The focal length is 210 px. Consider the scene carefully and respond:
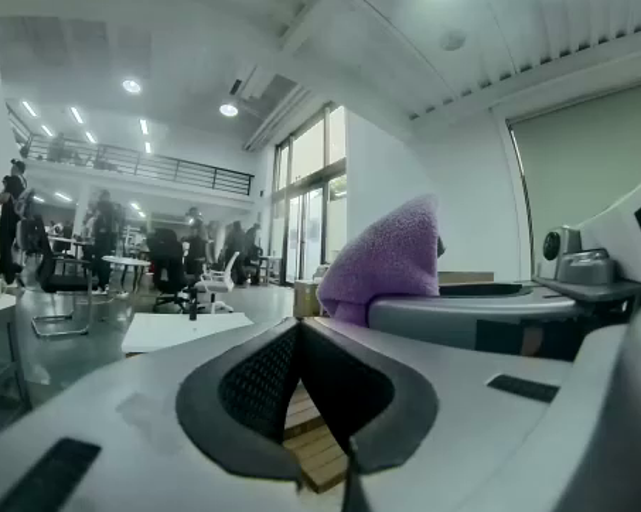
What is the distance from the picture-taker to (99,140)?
352.6 cm

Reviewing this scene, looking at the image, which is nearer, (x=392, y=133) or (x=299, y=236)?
(x=392, y=133)

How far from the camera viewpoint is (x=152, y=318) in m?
0.876

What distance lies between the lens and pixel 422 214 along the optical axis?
0.123 m

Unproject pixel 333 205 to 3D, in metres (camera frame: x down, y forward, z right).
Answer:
(-0.968, 4.076, 0.259)

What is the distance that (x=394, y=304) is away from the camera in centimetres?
11.1

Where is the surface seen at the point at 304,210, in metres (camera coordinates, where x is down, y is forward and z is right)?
(-1.039, 4.755, -0.345)

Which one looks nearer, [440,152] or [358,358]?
[358,358]

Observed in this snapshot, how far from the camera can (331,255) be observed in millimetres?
4030

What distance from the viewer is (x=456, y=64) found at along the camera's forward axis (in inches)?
52.01

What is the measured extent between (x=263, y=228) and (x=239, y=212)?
3.772 ft

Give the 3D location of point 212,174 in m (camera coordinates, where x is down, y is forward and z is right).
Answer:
(-2.455, 5.742, -3.328)

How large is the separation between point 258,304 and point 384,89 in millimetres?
3351

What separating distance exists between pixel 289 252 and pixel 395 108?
390.2 centimetres

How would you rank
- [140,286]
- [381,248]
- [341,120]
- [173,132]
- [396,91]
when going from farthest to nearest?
[173,132]
[341,120]
[140,286]
[396,91]
[381,248]

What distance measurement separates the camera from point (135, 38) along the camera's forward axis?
196.8 centimetres

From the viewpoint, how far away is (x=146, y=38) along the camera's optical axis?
2.086 meters

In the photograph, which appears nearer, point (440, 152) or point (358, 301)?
point (358, 301)

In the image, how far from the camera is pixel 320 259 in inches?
167.56

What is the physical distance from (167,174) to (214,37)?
5.638m

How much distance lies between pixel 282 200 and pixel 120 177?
185.87 inches

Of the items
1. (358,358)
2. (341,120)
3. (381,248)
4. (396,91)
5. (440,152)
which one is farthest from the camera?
(341,120)

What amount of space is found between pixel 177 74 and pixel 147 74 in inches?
32.61
